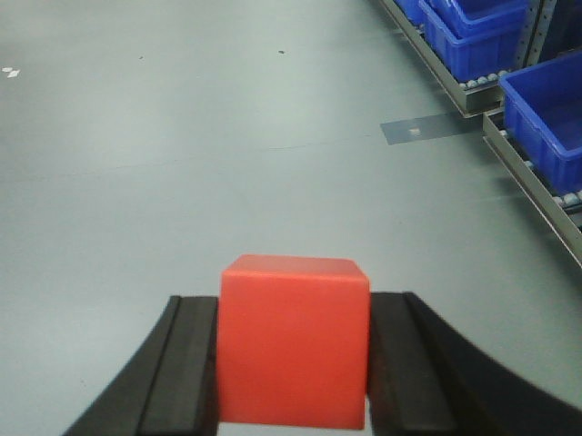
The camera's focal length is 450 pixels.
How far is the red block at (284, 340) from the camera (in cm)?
10.7
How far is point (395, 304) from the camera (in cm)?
11.4
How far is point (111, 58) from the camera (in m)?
2.601
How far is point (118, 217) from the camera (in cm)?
143.2
